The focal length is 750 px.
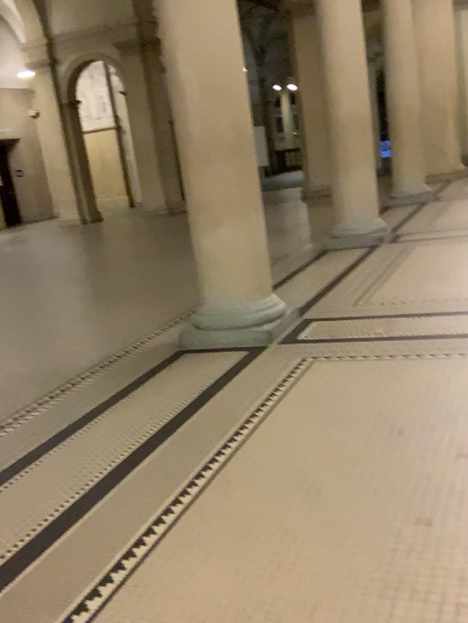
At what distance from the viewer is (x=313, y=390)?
13.3ft

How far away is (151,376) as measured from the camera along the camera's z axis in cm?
476

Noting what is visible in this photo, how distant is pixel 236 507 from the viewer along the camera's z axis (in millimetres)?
2863

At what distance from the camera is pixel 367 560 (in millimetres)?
2393

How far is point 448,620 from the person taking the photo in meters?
2.05

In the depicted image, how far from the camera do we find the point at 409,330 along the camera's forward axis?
16.0ft

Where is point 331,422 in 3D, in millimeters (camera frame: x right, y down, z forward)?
(466, 531, 3584)

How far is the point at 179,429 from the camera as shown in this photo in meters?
3.78

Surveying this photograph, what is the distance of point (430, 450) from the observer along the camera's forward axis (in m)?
3.14

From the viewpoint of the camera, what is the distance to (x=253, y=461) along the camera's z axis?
10.7ft

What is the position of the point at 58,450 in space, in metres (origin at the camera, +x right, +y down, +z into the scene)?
(-0.88, 0.70, 3.73)

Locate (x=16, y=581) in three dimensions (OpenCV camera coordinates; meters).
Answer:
(-0.75, 0.93, 2.54)
